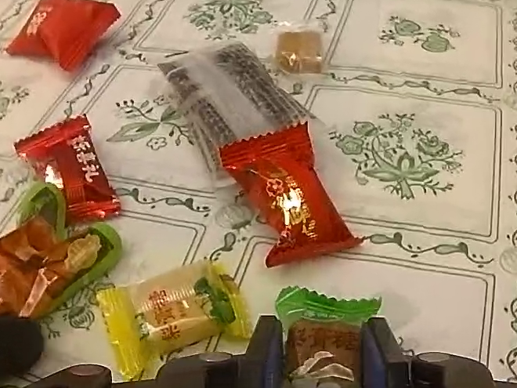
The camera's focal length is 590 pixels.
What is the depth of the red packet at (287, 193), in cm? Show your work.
Real size ≈ 4.5 cm
Opposite edges: (262, 135), (314, 256)
Size in pixels = √((314 - 262)² + (256 - 135)²) = 132 px
Distance from the camera = focal length × real size / size in pixels = 590 × 4.5 / 132 = 20.1 cm
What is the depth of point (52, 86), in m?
0.268
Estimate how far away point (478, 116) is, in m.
0.239
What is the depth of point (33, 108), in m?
0.258
